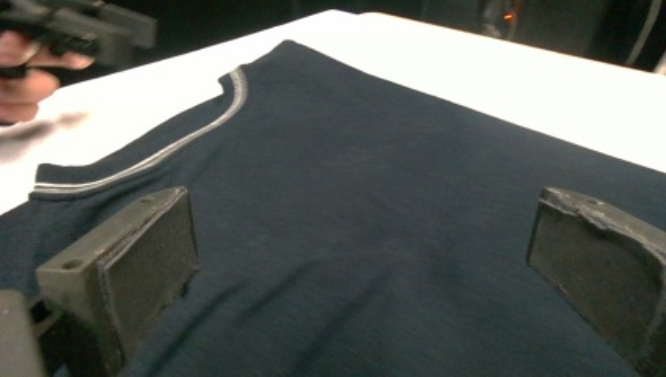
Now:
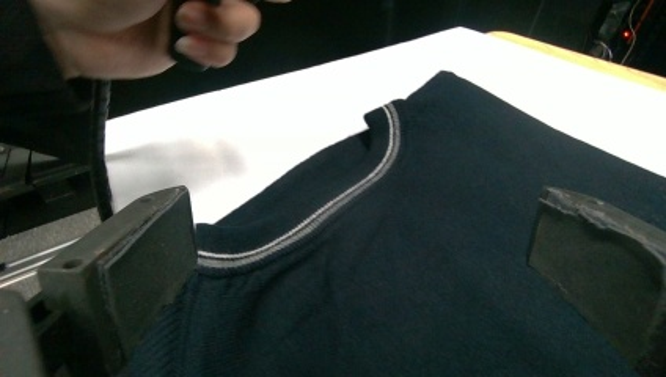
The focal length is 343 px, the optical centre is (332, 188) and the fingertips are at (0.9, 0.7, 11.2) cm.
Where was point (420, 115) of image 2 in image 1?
[265, 76]
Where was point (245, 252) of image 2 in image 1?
[87, 182]
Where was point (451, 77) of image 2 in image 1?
[295, 46]
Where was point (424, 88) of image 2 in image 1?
[269, 55]
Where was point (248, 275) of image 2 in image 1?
[87, 197]
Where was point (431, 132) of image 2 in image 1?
[276, 90]
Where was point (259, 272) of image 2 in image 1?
[99, 195]
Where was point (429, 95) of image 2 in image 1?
[273, 60]
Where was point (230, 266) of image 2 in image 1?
[70, 192]
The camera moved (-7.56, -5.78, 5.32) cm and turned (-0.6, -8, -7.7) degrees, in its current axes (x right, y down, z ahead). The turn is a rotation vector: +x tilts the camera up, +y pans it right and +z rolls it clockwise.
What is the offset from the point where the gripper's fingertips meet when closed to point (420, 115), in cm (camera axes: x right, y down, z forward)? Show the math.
In image 1: (265, 76)
Lens distortion: small
Corrected for the turn = (265, 76) rotated by (0.6, 8, 7.7) degrees = (329, 69)
Parallax in x = 329 - 420 = -91 px
Pixels from centre = 329 - 332 = -3 px
Depth = (focal length × move right - pixels from centre × move ahead) / parallax = (343 × (-7.56) - (-3) × 5.32) / (-91) = (-2593.08 - (-15.96)) / (-91) = -2577.12 / (-91) = 28.3 cm
Right of the camera = (x - centre x) × depth / focal length = (420 - 332) × 28.3 / 343 = 7.3 cm
Down from the camera = (y - centre y) × depth / focal length = (115 - 188) × 28.3 / 343 = -6.0 cm
From the fingertips = (right, down, depth) - fingertips = (7.3, -6.0, 28.3) - (0.9, 0.7, 11.2) = (6.4, -6.7, 17.1) cm
If I closed now, would that point be between the fingertips? no
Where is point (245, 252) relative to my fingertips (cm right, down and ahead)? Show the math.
In image 1: (87, 182)
Lens distortion: small
Corrected for the turn = (87, 182) rotated by (0.6, 8, 7.7) degrees = (156, 152)
Parallax in y = 152 - 252 = -100 px
Pixels from centre = 152 - 188 = -36 px
Depth = (focal length × move down - pixels from centre × move ahead) / parallax = (343 × (-5.78) - (-36) × 5.32) / (-100) = (-1982.54 - (-191.52)) / (-100) = -1791.02 / (-100) = 17.9 cm
Right of the camera = (x - centre x) × depth / focal length = (245 - 332) × 17.9 / 343 = -4.5 cm
Down from the camera = (y - centre y) × depth / focal length = (252 - 188) × 17.9 / 343 = 3.3 cm
From the fingertips = (right, down, depth) - fingertips = (-4.5, 3.3, 17.9) - (0.9, 0.7, 11.2) = (-5.4, 2.6, 6.7) cm
If I closed now, would that point be between the fingertips? no
